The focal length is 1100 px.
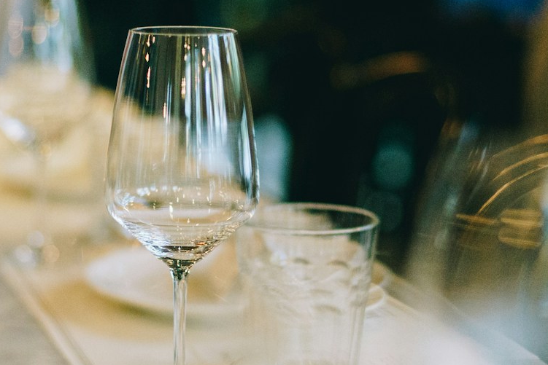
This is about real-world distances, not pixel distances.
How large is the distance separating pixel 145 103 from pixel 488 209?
45cm

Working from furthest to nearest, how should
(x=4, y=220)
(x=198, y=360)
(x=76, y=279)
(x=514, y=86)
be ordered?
(x=514, y=86), (x=4, y=220), (x=76, y=279), (x=198, y=360)

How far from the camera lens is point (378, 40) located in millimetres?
3248

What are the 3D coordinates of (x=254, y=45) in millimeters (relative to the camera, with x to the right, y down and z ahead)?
(-44, -302, 2440)

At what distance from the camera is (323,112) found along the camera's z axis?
2.13 metres

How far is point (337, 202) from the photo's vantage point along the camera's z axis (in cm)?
220

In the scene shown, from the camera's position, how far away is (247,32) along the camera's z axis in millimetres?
2400

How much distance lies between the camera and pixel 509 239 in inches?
40.4

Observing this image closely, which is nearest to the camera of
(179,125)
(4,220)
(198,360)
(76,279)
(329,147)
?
(179,125)

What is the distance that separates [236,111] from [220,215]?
8 centimetres

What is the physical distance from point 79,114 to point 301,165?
0.77 m

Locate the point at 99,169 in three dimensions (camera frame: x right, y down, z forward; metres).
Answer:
(-0.23, -0.02, 1.41)

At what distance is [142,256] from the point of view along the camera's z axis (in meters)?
1.21

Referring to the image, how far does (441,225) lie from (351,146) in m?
1.51

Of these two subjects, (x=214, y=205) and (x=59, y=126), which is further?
(x=59, y=126)

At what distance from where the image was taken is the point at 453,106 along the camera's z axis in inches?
76.0

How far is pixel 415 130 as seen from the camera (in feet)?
13.9

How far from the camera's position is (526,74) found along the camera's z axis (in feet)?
10.8

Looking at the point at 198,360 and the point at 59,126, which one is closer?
the point at 198,360

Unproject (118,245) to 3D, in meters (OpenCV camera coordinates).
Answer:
(-0.19, 0.08, 1.31)

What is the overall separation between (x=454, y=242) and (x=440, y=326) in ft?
1.05

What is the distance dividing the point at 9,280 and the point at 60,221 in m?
0.26

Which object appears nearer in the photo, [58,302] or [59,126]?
[58,302]
